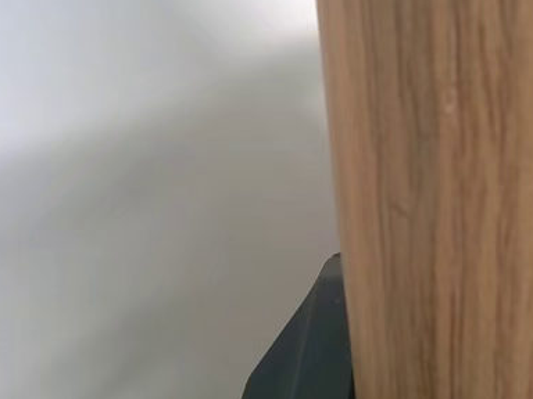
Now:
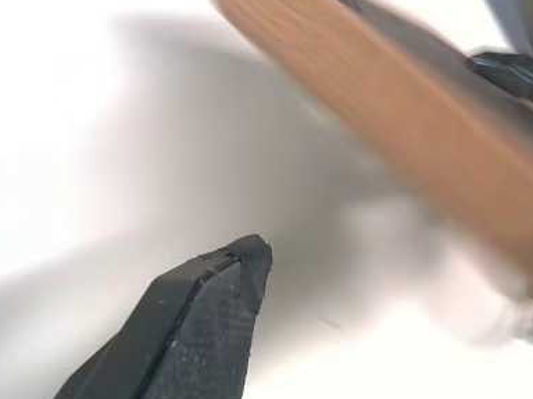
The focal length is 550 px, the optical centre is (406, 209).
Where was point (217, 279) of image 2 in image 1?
on the gripper
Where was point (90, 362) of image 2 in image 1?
on the gripper
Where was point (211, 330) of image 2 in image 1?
on the gripper
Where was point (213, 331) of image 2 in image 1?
on the gripper
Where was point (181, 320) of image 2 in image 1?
on the gripper
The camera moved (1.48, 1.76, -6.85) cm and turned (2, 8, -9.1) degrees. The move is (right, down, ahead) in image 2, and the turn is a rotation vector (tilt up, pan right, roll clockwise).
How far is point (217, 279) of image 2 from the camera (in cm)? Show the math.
Same point in image 1: it moves with the camera, so can't triangulate
Depth by eye: about 8.1 cm
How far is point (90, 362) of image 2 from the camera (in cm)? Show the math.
Same point in image 1: it moves with the camera, so can't triangulate
Depth by eye: about 6.5 cm
